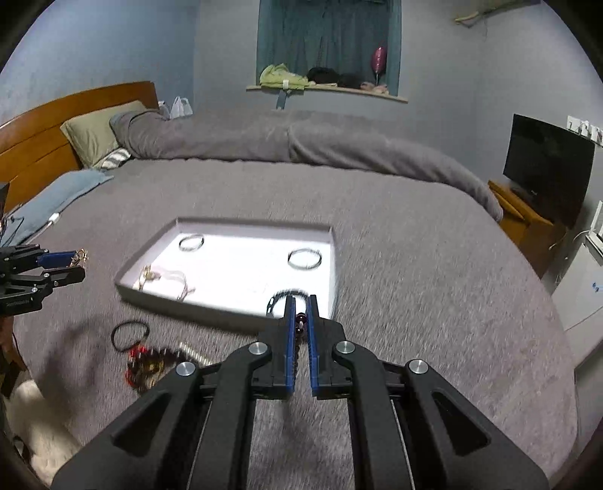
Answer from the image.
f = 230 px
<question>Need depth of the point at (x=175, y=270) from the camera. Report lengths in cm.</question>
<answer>32.3</answer>
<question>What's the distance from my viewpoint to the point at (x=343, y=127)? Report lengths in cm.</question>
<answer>103.7</answer>
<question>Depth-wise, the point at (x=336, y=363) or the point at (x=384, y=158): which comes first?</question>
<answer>point at (x=336, y=363)</answer>
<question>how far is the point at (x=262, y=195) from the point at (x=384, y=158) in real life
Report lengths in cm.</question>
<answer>44.8</answer>
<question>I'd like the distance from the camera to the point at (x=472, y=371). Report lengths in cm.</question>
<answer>18.4</answer>
